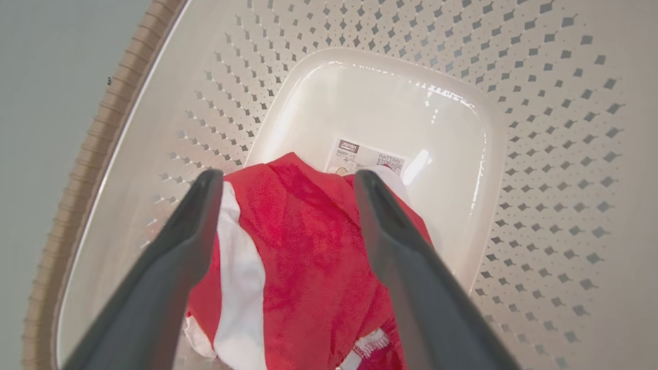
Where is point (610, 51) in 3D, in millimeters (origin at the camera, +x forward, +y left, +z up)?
(167, -135, 64)

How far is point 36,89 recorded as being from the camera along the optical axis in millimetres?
310

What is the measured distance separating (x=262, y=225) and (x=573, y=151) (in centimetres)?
17.2

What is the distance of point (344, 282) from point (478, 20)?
0.18m

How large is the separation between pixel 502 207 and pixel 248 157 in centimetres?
18.8

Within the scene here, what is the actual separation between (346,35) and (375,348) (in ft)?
0.73

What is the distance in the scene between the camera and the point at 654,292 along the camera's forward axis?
129mm

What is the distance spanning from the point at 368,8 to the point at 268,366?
0.23 m

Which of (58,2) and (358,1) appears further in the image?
(58,2)

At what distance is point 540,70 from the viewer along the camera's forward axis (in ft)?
0.69

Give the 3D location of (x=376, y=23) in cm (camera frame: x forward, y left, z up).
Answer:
(24.5, -3.5, 11.8)

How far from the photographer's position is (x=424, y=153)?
0.28m

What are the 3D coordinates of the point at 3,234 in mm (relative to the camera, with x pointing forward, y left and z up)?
(299, 309, -49)

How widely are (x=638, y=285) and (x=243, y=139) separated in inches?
9.13

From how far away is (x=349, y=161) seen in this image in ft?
0.92

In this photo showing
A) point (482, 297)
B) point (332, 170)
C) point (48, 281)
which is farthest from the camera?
point (332, 170)

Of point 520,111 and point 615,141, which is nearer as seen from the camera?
point 615,141

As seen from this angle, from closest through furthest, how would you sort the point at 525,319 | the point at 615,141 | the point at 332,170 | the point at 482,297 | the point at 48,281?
the point at 48,281 < the point at 615,141 < the point at 525,319 < the point at 482,297 < the point at 332,170

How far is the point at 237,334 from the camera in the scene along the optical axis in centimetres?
18.9

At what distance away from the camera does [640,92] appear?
15.4 cm

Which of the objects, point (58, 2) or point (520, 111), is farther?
point (58, 2)

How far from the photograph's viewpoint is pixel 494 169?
10.30 inches

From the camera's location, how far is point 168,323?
0.07 metres
